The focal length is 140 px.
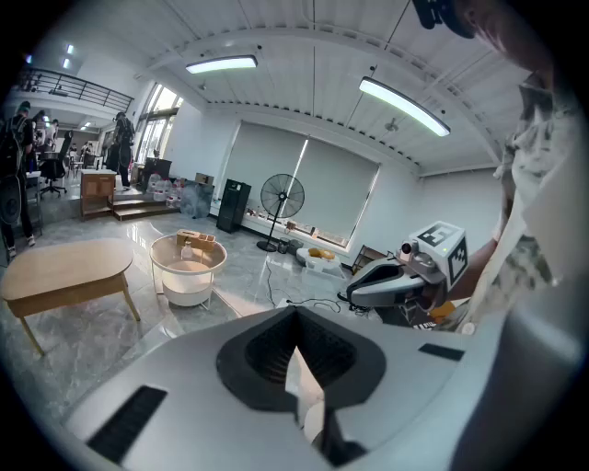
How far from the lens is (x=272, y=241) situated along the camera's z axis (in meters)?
3.26

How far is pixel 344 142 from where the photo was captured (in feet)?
9.03

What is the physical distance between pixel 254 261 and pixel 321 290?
3.766 ft

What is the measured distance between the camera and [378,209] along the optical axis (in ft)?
9.83

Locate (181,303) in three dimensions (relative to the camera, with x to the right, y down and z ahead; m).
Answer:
(-0.928, 0.559, 0.896)

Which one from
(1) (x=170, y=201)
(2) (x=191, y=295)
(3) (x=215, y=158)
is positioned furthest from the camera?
(3) (x=215, y=158)

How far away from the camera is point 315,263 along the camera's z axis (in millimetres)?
2351

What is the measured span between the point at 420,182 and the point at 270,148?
3915 millimetres

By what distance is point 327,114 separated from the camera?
2.30 m

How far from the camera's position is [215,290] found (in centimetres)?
130.9

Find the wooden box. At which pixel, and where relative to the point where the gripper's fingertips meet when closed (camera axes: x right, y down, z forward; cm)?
(204, 245), offset (-77.5, 2.9, 96.4)

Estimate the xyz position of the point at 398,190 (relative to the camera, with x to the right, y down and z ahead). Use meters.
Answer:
(2.567, -1.099, 2.858)

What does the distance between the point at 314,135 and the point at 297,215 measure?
78.34 inches

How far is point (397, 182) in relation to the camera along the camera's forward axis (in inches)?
111.41

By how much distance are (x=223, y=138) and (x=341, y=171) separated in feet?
10.21

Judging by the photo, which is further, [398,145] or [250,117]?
[250,117]

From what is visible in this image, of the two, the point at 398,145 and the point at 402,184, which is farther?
the point at 402,184

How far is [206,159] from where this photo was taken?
9.970 ft
